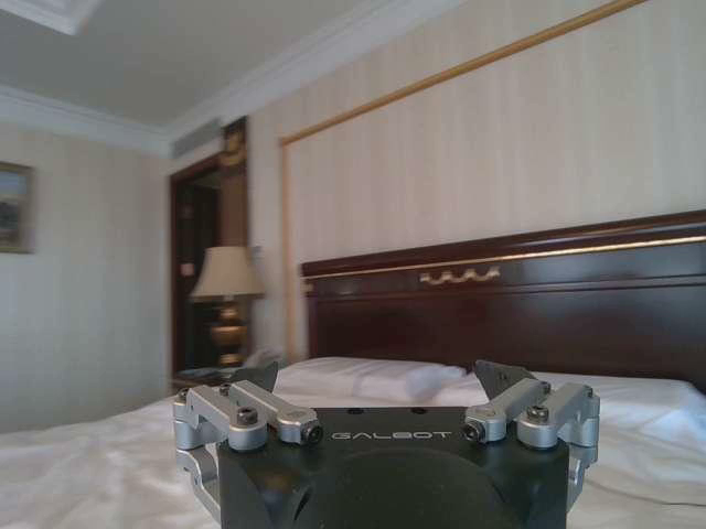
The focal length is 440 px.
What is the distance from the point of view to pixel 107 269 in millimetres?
3177

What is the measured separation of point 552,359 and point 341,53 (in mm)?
2201

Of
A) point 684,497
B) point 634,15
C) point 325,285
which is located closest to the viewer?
point 684,497

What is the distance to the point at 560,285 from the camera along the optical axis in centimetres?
176.9

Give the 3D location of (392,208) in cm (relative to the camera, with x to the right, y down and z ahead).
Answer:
(20.7, -34.1, 242.7)

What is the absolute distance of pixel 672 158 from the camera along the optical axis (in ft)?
4.93

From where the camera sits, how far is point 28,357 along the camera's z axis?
285.9 centimetres

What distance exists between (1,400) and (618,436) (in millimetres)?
3407

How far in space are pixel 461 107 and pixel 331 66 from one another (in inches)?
44.28

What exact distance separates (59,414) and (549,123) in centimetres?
345.1

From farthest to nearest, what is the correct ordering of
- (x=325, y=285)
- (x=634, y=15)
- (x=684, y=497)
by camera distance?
1. (x=325, y=285)
2. (x=634, y=15)
3. (x=684, y=497)

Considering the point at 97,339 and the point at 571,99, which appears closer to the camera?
the point at 571,99

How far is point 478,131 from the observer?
217.9 cm

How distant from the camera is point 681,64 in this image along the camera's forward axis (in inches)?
58.49

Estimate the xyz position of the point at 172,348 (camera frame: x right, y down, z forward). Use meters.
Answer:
(-1.422, 0.616, 3.381)

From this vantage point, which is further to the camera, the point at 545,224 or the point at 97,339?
the point at 97,339

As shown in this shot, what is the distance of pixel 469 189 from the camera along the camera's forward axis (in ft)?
7.26

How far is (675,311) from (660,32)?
99.2 cm

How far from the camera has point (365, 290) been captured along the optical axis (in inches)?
88.48

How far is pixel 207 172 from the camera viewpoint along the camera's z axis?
3.68 m

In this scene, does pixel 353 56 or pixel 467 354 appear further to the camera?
pixel 353 56

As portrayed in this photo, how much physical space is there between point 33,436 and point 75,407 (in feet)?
7.00

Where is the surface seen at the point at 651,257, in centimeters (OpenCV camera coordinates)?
(104.7, -4.5, 152.3)
